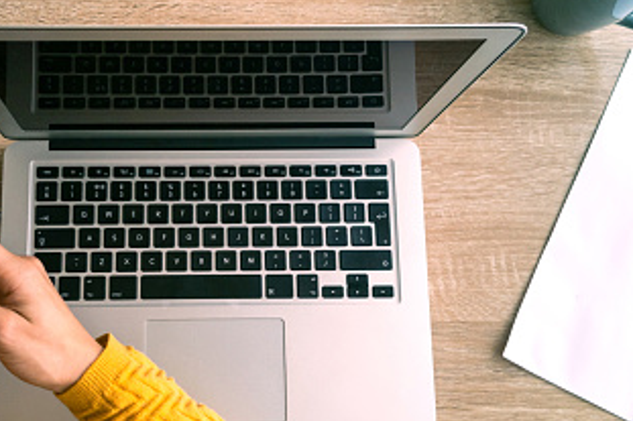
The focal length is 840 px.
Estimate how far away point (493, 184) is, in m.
0.655
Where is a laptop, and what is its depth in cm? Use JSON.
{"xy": [231, 208], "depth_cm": 63.4}
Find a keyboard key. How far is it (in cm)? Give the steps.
Pixel: (202, 287)
Edge pixels: (141, 287), (261, 285)
Apparent span = √((261 - 141)² + (287 - 285)²) = 120 px
Physical span ≈ 8.9 cm
Distance from the camera = focal length × physical span / apparent span = 840 × 8.9 / 120 = 62.3 cm
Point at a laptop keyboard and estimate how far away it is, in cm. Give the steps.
Pixel: (212, 232)
Edge pixels: (33, 228), (391, 232)
Apparent span = √((391 - 33)² + (232 - 228)²) = 358 px
Physical span ≈ 27.0 cm
Distance from the camera = focal length × physical span / apparent span = 840 × 27.0 / 358 = 63.4 cm
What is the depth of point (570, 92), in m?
0.668
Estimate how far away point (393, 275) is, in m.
0.629
